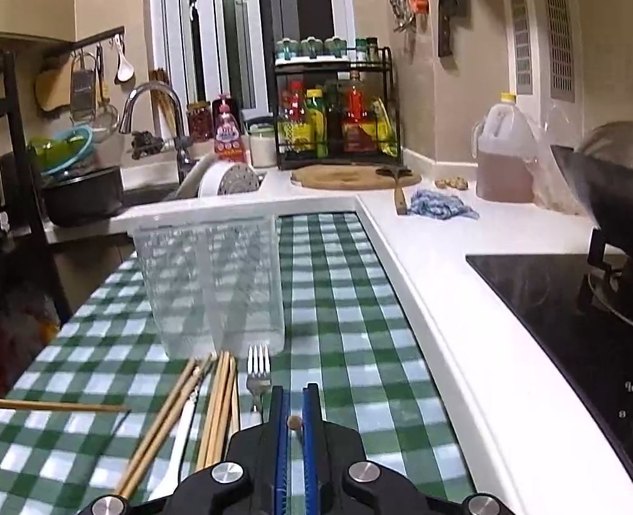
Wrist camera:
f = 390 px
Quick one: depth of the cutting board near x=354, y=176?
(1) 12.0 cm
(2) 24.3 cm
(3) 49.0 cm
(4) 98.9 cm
(4)
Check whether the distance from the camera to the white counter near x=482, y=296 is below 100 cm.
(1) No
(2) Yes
(2)
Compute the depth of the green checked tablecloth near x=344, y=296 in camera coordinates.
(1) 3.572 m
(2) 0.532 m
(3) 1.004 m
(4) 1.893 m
(2)
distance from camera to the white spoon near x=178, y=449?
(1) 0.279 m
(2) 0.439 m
(1)
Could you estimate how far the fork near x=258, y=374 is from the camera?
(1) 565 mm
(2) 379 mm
(2)
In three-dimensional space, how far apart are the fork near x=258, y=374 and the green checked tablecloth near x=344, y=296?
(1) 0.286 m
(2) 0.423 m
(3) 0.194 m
(3)
